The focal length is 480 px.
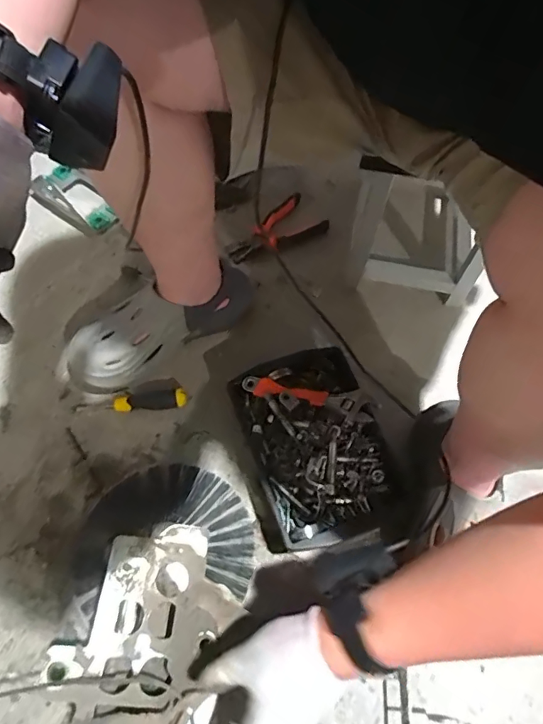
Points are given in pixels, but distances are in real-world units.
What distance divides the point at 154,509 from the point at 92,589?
0.392 ft

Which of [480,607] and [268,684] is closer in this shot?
[480,607]

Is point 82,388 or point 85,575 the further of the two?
point 82,388

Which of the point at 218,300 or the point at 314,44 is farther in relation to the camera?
the point at 218,300

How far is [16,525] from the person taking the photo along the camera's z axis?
648 mm

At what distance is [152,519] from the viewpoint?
25.45 inches

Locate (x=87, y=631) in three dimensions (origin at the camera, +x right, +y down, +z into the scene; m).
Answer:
(-0.224, 0.328, 0.589)

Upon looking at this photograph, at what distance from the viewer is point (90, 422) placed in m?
0.71

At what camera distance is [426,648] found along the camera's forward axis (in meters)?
0.34

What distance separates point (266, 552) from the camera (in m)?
0.64

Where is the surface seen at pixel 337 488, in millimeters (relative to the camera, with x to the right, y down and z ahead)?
(86, 165, 629)

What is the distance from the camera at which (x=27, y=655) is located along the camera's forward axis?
0.57m

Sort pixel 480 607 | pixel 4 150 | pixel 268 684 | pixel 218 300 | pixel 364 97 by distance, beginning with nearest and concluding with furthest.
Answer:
1. pixel 4 150
2. pixel 480 607
3. pixel 268 684
4. pixel 364 97
5. pixel 218 300

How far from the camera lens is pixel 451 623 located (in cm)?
33.9

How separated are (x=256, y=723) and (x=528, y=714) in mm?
384

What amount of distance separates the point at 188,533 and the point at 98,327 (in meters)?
0.33

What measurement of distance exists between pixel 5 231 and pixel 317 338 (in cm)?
57.8

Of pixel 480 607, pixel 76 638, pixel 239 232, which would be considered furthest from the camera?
pixel 239 232

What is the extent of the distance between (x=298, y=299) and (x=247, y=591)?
1.564ft

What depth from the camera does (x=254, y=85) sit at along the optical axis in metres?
0.42

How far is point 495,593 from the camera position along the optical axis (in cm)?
32.9

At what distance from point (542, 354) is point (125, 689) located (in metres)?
0.49

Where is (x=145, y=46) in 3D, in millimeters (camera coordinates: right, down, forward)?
(-92, -230, 354)
